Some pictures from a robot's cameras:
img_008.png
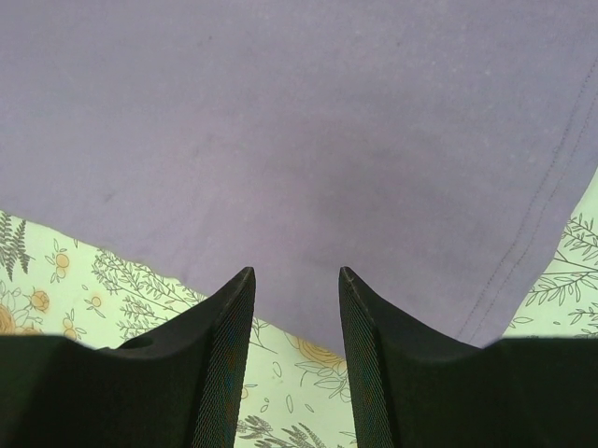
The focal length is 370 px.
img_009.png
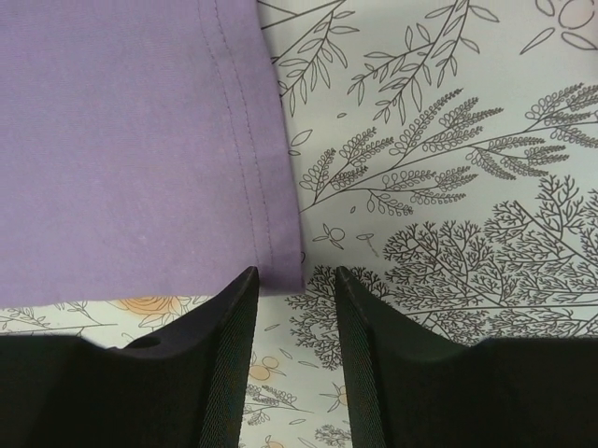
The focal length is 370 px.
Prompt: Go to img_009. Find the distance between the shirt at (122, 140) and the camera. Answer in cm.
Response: approx. 14.7 cm

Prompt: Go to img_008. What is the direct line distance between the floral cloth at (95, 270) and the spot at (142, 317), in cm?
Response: approx. 5.2 cm

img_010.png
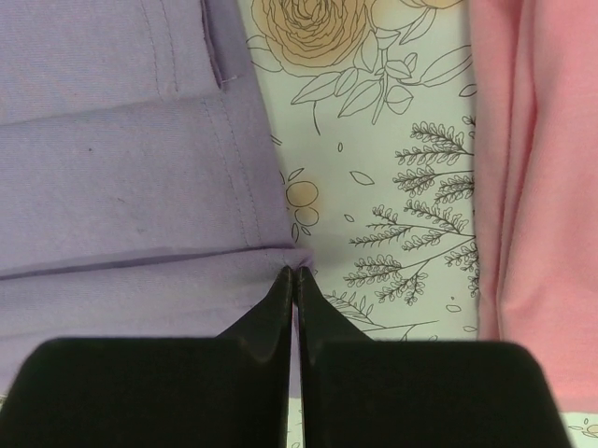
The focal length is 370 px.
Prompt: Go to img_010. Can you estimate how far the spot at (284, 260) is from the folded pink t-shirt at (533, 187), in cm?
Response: approx. 9.3 cm

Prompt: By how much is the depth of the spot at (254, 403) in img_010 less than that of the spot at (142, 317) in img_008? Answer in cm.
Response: 22.0 cm

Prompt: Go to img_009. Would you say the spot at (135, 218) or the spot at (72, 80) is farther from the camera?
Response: the spot at (135, 218)

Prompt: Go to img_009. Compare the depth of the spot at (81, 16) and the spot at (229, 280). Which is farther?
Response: the spot at (229, 280)

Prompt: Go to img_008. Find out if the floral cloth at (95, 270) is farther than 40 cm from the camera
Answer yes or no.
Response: no

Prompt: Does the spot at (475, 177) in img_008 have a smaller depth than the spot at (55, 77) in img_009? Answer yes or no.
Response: no

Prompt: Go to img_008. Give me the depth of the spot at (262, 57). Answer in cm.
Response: approx. 22.2 cm

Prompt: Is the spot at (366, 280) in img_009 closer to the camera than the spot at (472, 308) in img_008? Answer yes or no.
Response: yes

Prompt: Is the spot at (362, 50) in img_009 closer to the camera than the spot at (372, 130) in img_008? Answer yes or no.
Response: yes

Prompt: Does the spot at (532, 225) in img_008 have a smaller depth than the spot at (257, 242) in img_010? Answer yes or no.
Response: no

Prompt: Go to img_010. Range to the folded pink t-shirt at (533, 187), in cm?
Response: approx. 11.4 cm

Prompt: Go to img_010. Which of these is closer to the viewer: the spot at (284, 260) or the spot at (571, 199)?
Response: the spot at (571, 199)

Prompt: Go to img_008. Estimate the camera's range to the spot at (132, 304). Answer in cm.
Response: approx. 27.1 cm

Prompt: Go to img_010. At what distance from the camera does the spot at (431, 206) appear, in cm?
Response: approx. 14.5 cm

